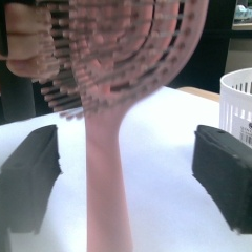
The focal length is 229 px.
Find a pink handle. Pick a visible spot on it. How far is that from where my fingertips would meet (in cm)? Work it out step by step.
Where the fingertips would meet: pixel (123, 139), depth: about 11.2 cm
Pink handle: pixel (106, 178), depth: about 12.0 cm
Ahead = object depth - fingertip depth = 12.0 - 11.2 = 0.8 cm
Right of the fingertips: about -0.8 cm
Down from the fingertips: about 2.1 cm
Distance = sqrt(ahead^2 + right^2 + down^2) = sqrt(0.8^2 + (-0.8)^2 + 2.1^2) = 2.4 cm
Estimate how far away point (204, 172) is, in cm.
8.6
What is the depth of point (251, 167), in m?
0.065
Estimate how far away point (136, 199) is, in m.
0.252
